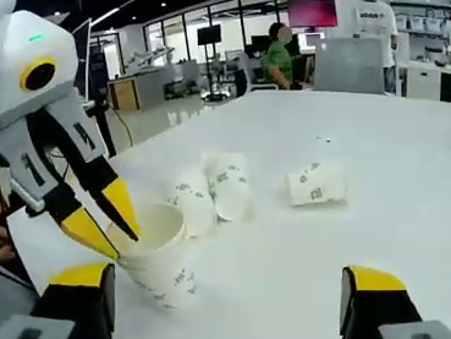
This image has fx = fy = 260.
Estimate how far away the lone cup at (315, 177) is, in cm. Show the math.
True size ≈ 5.7 cm
Edges: (314, 162), (318, 203)
Size in the image = √((318 - 314)² + (203 - 162)²) = 41 px
Depth = focal length · true size / size in the image = 260 · 5.7 / 41 = 36.1 cm
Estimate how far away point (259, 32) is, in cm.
506.8
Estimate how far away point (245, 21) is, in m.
5.102
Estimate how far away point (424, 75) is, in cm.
200.1
